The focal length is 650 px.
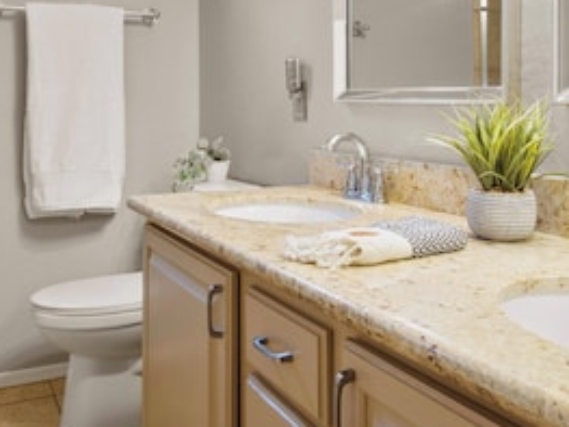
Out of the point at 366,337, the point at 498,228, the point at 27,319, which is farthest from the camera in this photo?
the point at 27,319

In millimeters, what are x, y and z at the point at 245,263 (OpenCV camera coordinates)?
(-66, 77, 1089)

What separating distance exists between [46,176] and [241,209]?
1137mm

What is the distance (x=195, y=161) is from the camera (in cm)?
244

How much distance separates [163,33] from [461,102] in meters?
1.60

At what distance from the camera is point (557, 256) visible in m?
1.07

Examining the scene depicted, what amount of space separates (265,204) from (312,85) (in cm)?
53

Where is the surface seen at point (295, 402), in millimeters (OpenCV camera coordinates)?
(13, 275, 1028)

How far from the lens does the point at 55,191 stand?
2.47 metres

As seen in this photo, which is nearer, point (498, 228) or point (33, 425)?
point (498, 228)

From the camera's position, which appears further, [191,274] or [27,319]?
[27,319]

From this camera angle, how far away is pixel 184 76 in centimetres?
274

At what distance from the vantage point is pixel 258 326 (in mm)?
1129

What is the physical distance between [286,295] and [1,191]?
1809 mm

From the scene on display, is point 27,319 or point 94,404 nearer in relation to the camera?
point 94,404

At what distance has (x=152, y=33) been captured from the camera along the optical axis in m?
2.65

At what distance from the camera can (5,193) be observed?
247 centimetres

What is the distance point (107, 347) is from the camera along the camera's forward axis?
211 cm

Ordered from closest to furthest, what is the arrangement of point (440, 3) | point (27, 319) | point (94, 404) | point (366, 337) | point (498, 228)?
point (366, 337), point (498, 228), point (440, 3), point (94, 404), point (27, 319)

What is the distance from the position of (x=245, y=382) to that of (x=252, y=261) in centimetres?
26

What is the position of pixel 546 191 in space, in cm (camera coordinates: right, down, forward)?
(49, -5, 125)

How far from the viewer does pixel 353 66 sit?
185 centimetres

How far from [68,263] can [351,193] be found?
4.65 ft
